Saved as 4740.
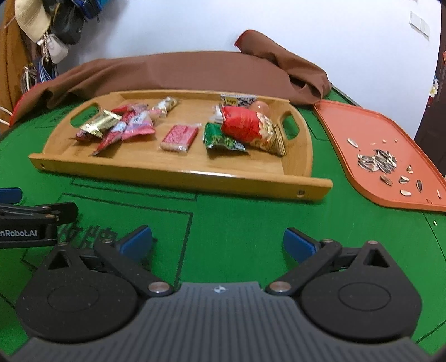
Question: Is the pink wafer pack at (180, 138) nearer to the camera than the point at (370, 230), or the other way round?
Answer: The point at (370, 230)

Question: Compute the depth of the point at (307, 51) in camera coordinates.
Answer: 75.2 centimetres

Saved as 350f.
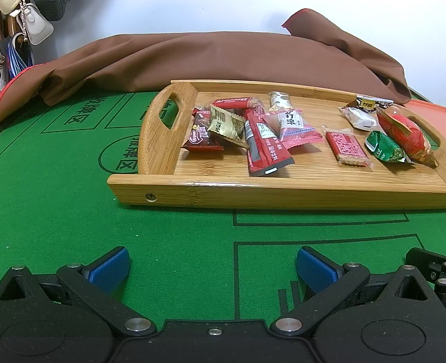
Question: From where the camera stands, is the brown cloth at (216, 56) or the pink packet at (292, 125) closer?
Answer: The pink packet

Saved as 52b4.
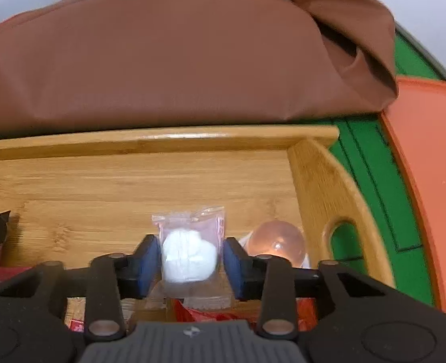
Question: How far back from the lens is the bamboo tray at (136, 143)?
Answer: 22.2 centimetres

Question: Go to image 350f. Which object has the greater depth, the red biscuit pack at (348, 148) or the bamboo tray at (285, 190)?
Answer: The red biscuit pack

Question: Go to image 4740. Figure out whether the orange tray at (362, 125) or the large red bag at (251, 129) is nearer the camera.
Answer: The large red bag

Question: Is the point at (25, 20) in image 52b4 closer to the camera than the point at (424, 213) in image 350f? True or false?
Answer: False

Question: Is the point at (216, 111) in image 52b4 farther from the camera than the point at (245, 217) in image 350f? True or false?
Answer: True

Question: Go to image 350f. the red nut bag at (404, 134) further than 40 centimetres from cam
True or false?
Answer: False

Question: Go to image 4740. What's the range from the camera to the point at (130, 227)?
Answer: 16.7 centimetres

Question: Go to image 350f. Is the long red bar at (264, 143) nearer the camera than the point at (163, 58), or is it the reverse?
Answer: The long red bar at (264, 143)

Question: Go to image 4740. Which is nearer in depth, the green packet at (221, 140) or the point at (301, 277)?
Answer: The point at (301, 277)

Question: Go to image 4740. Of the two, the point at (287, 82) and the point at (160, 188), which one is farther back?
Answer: The point at (287, 82)

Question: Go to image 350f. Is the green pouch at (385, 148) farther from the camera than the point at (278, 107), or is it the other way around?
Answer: The point at (278, 107)

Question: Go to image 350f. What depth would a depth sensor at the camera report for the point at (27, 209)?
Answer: 18.3 centimetres

